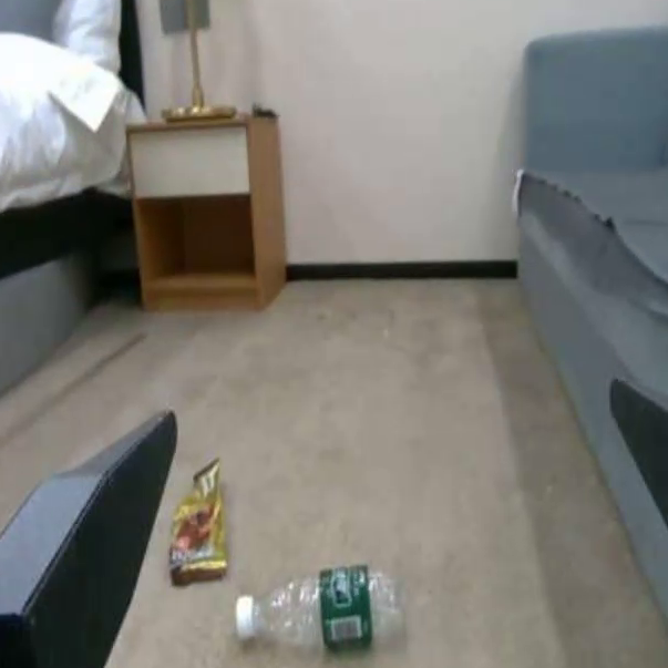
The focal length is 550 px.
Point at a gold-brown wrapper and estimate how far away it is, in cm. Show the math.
Location: (198, 525)
Edges: (172, 524), (225, 520)
Apparent span = √((225 - 172)² + (524 - 520)²) = 53 px
True span ≈ 7.4 cm
Depth = focal length × true span / apparent span = 550 × 7.4 / 53 = 76.8 cm
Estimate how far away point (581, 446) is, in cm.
91.6
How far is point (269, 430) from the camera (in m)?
1.027
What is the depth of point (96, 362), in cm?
136.6
